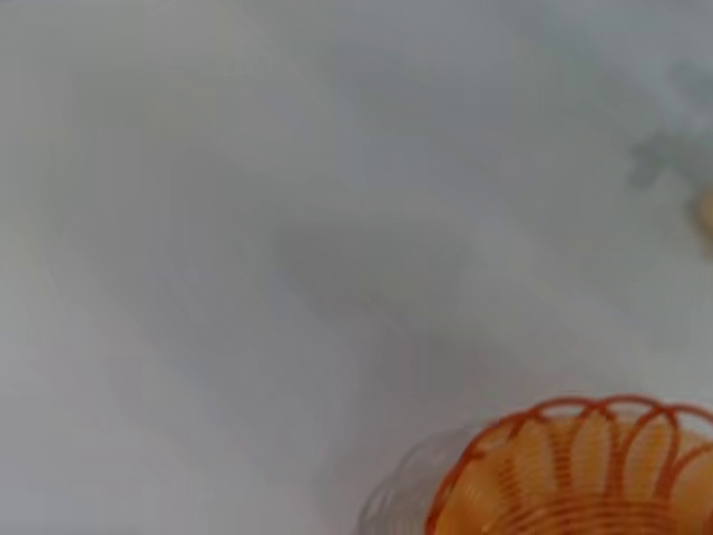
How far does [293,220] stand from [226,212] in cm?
3.4

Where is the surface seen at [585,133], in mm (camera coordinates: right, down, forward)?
(159, -93, 462)

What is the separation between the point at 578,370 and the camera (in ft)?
1.14

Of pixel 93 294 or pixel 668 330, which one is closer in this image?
pixel 93 294

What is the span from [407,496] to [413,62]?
0.29m

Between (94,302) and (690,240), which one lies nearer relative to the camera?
(94,302)

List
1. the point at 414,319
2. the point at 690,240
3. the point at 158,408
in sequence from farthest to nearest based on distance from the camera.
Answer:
the point at 690,240 → the point at 414,319 → the point at 158,408

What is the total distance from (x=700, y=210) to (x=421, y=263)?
211mm

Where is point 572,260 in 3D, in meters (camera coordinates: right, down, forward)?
(0.128, -0.006, 0.391)

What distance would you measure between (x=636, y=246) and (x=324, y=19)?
247 mm

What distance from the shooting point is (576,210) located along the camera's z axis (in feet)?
1.36

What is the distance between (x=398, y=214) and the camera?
37.6 cm

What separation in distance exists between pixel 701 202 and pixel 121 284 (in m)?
0.37

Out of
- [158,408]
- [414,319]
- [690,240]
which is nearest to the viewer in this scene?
[158,408]

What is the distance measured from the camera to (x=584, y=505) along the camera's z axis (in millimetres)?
295

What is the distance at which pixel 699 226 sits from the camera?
43.6 cm

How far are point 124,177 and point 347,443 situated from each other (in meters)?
0.17

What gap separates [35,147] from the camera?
33.6 centimetres

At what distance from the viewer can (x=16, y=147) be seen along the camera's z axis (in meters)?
0.33

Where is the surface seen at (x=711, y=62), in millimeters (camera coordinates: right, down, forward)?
(297, -170, 561)

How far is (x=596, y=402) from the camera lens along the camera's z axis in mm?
339

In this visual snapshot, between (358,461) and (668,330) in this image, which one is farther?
(668,330)

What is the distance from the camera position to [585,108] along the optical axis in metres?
0.48
